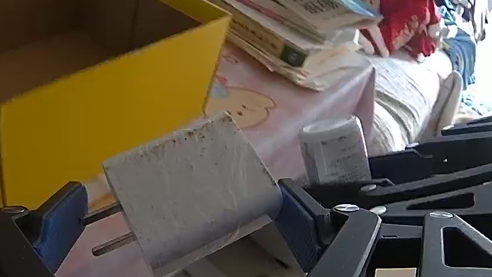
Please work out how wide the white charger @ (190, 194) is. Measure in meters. 0.046 m or so.
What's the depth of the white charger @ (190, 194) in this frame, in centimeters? Roughly 12.9 cm from the viewpoint.
